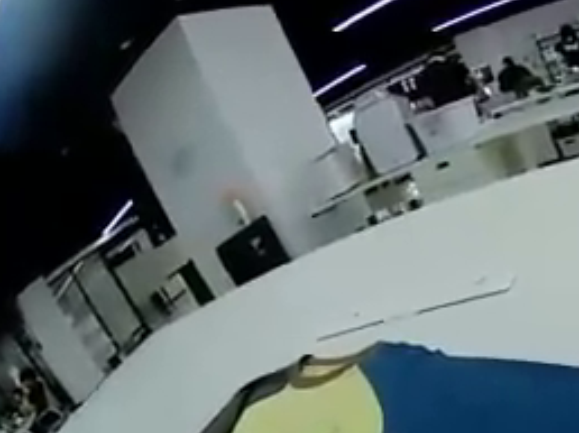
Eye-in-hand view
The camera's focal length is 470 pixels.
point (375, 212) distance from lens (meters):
3.6
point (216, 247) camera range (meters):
3.2
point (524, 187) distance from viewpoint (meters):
0.9
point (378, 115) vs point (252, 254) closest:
point (378, 115)
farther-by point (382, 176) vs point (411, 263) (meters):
1.9
